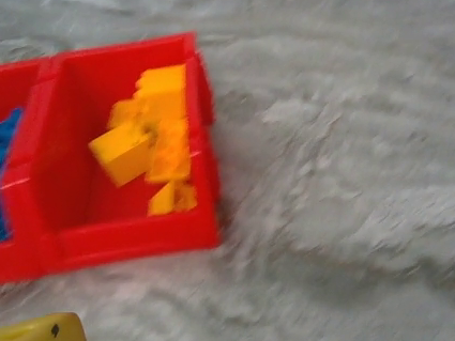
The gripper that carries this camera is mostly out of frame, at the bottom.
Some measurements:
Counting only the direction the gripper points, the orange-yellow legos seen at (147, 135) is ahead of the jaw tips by 256mm.
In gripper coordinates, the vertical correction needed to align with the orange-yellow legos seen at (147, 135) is 47mm down.
